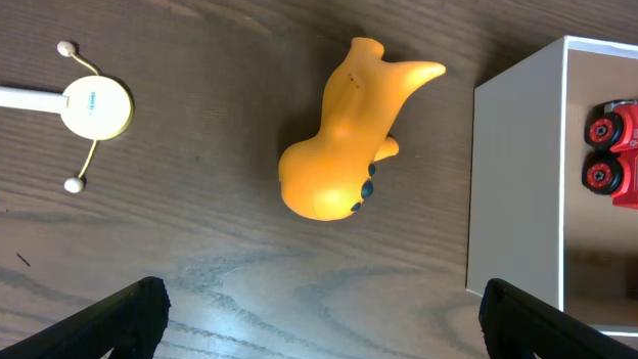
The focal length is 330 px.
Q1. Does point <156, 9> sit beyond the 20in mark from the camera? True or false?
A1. false

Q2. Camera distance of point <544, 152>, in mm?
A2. It's roughly 215mm from the lens.

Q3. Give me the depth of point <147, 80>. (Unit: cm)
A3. 27.3cm from the camera.

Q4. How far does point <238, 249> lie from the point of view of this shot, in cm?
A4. Looks like 27.2cm.

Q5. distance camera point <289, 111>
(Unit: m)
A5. I'd estimate 0.286m.

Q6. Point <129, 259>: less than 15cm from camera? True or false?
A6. false

